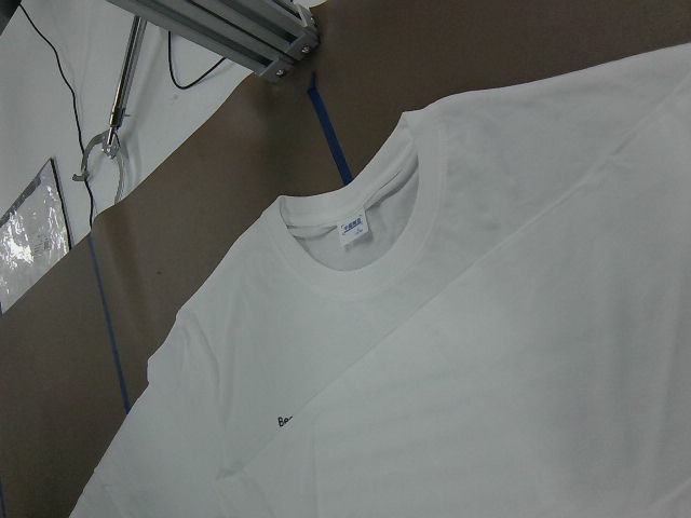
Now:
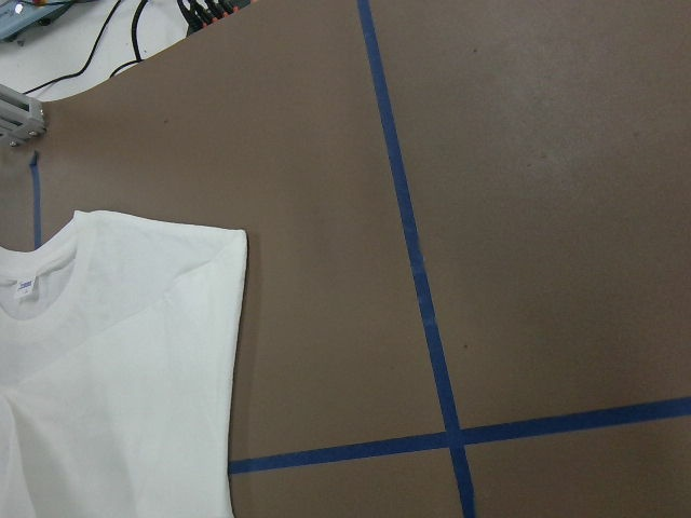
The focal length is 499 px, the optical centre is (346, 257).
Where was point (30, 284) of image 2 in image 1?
[360, 221]
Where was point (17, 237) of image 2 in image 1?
[317, 178]
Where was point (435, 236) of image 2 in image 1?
out of view
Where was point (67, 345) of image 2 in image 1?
[442, 279]
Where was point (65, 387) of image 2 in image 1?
[458, 330]
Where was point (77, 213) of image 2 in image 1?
[405, 115]
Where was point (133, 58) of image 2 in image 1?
out of view
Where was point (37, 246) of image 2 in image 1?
[349, 178]
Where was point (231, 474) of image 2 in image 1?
out of view
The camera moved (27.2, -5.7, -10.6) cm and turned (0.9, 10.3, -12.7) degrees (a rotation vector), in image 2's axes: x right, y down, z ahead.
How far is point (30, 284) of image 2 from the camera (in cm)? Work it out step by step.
Match in image 1: (360, 221)
Lens distortion: small
With the camera's turn undone = (360, 221) rotated by (-0.9, -10.3, 12.7) degrees = (277, 223)
Parallax in x = 277 - 30 = 247 px
Pixels from centre = 277 - 346 = -69 px
Depth = (focal length * move right - pixels from centre * move ahead) / parallax = (499 * 27.2 - (-69) * (-10.6)) / 247 = (13572.8 - 731.4) / 247 = 12841.4 / 247 = 52.0 cm
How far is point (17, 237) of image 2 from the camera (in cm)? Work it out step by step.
Match in image 1: (317, 178)
Lens distortion: small
With the camera's turn undone = (317, 178) rotated by (-0.9, -10.3, 12.7) degrees = (244, 170)
Parallax in x = 244 - 17 = 227 px
Pixels from centre = 244 - 346 = -102 px
Depth = (focal length * move right - pixels from centre * move ahead) / parallax = (499 * 27.2 - (-102) * (-10.6)) / 227 = (13572.8 - 1081.2) / 227 = 12491.6 / 227 = 55.0 cm
